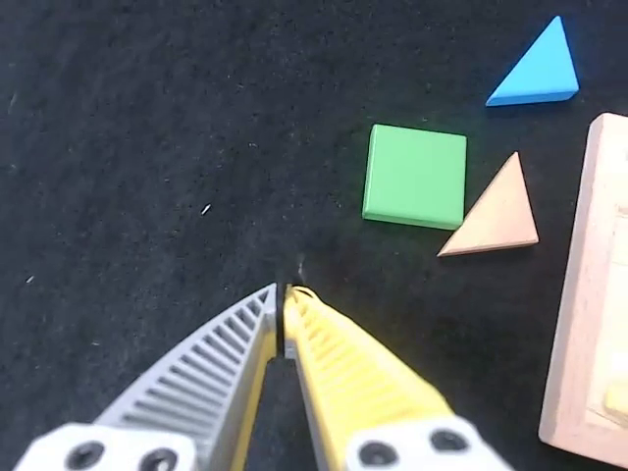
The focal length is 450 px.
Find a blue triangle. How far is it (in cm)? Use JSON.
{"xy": [539, 72], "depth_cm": 17.0}
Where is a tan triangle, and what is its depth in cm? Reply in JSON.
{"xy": [496, 210], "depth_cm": 15.8}
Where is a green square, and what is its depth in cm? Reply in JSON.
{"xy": [414, 176], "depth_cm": 15.9}
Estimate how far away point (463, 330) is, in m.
0.155
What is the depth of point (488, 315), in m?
0.156
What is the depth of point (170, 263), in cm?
16.2
